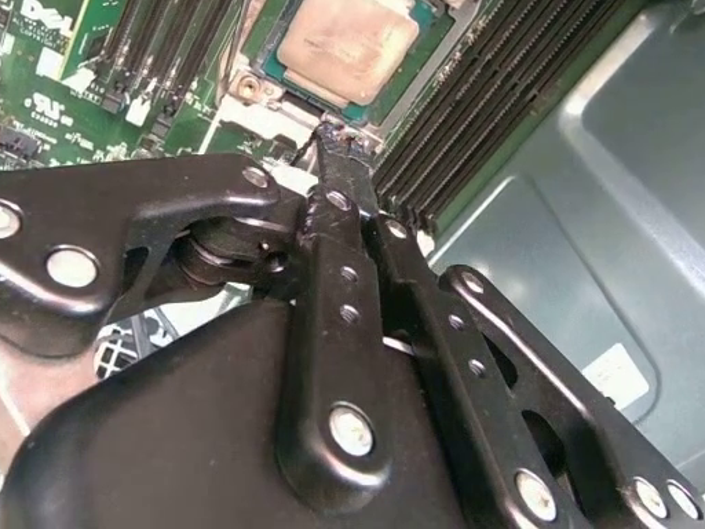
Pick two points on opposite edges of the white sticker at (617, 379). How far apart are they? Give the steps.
True size ≈ 1.5 cm
Edge pixels: (600, 355), (634, 401)
Size in pixels = √((634 - 600)² + (401 - 355)²) = 57 px
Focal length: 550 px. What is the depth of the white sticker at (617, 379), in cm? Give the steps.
Depth = focal length × true size / size in pixels = 550 × 1.5 / 57 = 14.5 cm
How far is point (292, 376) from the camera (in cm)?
6.9
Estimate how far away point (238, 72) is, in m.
0.213
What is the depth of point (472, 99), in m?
0.220
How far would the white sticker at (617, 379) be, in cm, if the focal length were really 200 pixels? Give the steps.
Depth = focal length × true size / size in pixels = 200 × 1.5 / 57 = 5.3 cm
